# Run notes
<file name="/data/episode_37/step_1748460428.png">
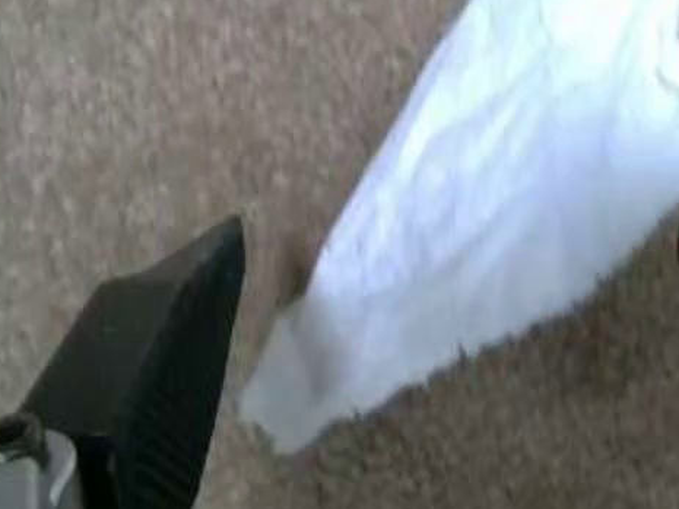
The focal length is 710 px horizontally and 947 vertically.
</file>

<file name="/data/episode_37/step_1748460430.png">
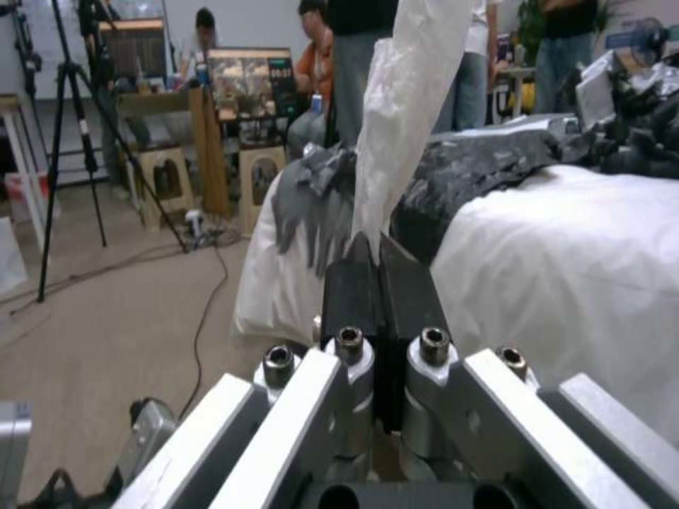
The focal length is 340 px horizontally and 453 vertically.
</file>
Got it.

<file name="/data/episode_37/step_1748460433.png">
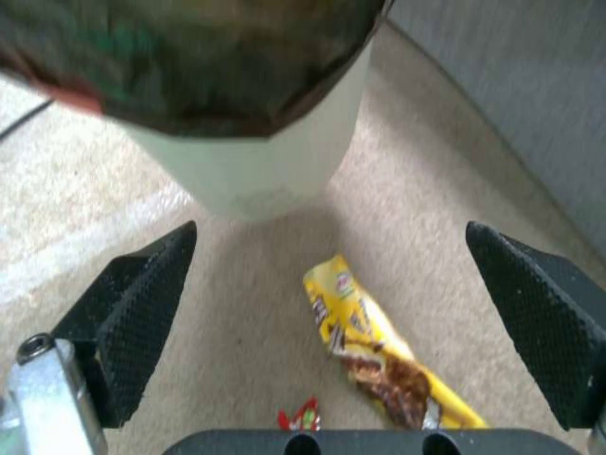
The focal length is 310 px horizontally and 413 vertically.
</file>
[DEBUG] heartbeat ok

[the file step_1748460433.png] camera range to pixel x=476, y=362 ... 293 millimetres.
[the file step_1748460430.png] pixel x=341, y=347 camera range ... 90 millimetres.
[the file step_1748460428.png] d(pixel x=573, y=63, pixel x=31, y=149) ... 117 millimetres.
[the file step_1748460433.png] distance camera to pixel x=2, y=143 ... 479 millimetres.
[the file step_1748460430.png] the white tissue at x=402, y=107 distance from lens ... 126 millimetres.
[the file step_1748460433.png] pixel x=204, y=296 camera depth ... 347 millimetres.
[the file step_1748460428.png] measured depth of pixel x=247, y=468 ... 154 millimetres.
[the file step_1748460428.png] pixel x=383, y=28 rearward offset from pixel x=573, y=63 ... 32 millimetres.
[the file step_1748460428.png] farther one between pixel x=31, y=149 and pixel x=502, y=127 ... Pixel x=31, y=149.
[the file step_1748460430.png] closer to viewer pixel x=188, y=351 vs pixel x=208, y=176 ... Pixel x=188, y=351.
